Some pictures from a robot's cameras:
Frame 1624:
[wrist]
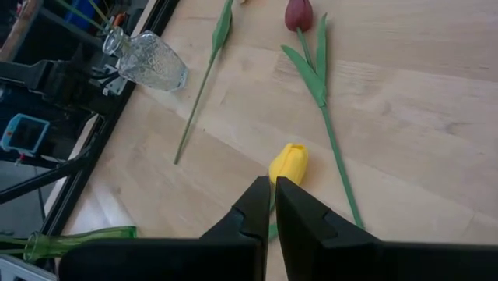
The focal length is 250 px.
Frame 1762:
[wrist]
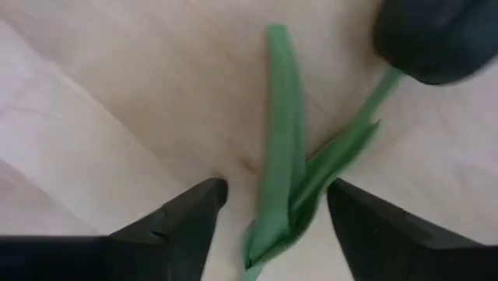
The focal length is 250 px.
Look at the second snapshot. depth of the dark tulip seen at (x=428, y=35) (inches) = 2.8
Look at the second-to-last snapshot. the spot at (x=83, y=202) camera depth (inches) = 22.2
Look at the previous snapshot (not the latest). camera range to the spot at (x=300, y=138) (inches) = 10.7
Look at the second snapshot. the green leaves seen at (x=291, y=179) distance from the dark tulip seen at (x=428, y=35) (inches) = 2.4
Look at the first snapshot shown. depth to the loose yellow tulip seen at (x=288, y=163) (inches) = 9.2
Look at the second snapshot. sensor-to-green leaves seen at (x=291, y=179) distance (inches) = 3.7
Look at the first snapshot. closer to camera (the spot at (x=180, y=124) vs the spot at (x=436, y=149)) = spot at (x=436, y=149)
